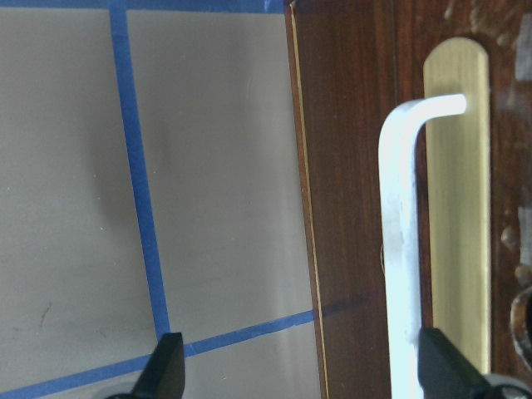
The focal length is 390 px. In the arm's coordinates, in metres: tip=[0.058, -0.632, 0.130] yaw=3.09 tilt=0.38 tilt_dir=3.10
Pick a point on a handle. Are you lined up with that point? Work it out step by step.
Handle: at (401, 126)
Going straight down, the gripper lands at: (219, 262)
Error right in the picture ≈ 0.030 m
Error up in the picture ≈ 0.086 m
Picture right, in the arm's axes = (cos(yaw), sin(yaw)) = (cos(3.09), sin(3.09)) = (-0.999, 0.052)
Picture up, in the arm's axes = (-sin(yaw), cos(yaw)) = (-0.052, -0.999)
Move = error right × picture right + error up × picture up = 0.030 × (-0.999, 0.052) + 0.086 × (-0.052, -0.999) = (-0.034, -0.084) m
Goal = tip + move = (0.058, -0.632) + (-0.034, -0.084) = (0.024, -0.716) m
Distance to move = √((-0.034)² + (-0.084)²) = 0.091 m
Lined up (within 0.02 m)? 0.091 ≥ 0.02, so no
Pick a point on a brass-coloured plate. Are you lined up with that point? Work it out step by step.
Brass-coloured plate: at (455, 68)
Going straight down, the gripper lands at: (219, 262)
Error right in the picture ≈ 0.059 m
Error up in the picture ≈ 0.108 m
Picture right, in the arm's axes = (cos(yaw), sin(yaw)) = (cos(3.09), sin(3.09)) = (-0.999, 0.052)
Picture up, in the arm's axes = (-sin(yaw), cos(yaw)) = (-0.052, -0.999)
Move = error right × picture right + error up × picture up = 0.059 × (-0.999, 0.052) + 0.108 × (-0.052, -0.999) = (-0.065, -0.105) m
Goal = tip + move = (0.058, -0.632) + (-0.065, -0.105) = (-0.007, -0.737) m
Distance to move = √((-0.065)² + (-0.105)²) = 0.123 m
Lined up (within 0.02 m)? 0.123 ≥ 0.02, so no
